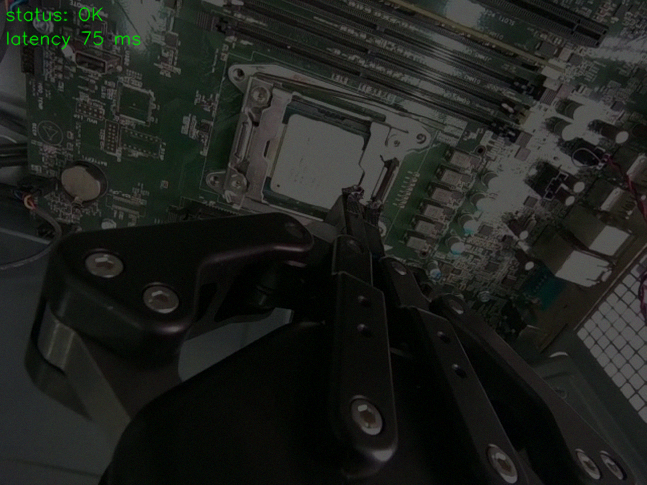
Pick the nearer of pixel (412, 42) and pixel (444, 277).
Pixel (412, 42).
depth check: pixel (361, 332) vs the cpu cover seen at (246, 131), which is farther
The cpu cover seen at (246, 131).
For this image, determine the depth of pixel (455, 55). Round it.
7 inches.
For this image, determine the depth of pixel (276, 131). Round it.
8 inches.
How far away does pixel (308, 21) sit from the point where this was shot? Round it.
7 inches.
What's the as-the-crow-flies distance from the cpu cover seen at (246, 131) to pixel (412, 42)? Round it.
3 inches.
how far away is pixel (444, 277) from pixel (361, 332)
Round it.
7 inches.
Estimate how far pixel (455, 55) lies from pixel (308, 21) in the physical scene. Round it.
3 inches.
